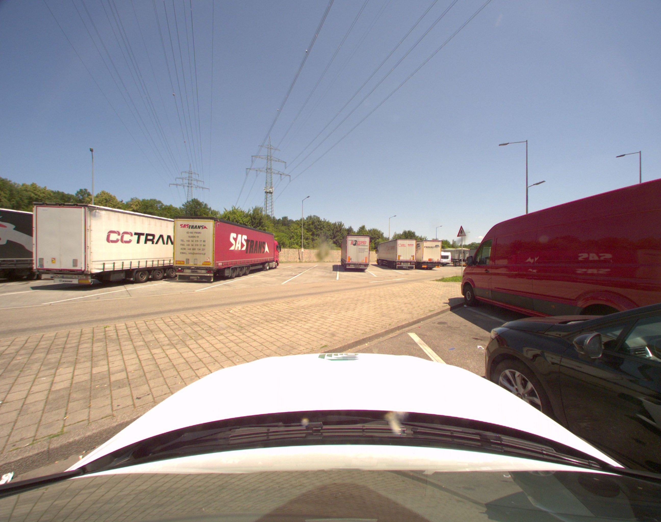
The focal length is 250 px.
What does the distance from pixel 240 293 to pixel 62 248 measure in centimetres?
862

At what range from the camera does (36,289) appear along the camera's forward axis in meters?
12.0

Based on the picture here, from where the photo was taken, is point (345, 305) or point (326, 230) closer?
point (345, 305)

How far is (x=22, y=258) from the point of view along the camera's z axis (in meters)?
13.9

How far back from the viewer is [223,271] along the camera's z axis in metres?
16.7

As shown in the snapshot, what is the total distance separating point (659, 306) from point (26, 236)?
23.5m

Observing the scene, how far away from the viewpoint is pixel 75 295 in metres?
10.6

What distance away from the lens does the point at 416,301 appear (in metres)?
8.31

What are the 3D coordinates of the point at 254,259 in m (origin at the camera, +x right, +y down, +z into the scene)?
(-7.22, 0.01, 22.01)

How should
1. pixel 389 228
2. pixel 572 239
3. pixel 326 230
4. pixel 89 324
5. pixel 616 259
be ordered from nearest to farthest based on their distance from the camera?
pixel 616 259
pixel 572 239
pixel 89 324
pixel 326 230
pixel 389 228

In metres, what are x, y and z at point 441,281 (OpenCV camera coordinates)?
(6.36, 1.29, 14.79)

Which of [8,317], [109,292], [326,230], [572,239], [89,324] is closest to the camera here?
[572,239]

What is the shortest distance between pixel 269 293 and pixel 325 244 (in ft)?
149

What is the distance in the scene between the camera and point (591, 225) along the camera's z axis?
392 cm

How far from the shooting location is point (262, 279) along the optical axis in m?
18.1

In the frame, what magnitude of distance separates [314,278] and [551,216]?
16075 mm

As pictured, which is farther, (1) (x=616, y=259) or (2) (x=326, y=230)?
(2) (x=326, y=230)

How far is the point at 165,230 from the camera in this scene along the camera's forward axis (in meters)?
16.4

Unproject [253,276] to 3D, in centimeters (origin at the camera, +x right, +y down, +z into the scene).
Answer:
(-663, 136, 2007)

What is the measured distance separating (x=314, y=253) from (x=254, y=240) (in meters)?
29.7

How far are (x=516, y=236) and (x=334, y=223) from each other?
57390 millimetres

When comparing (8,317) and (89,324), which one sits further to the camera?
(8,317)

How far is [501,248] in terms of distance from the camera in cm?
629
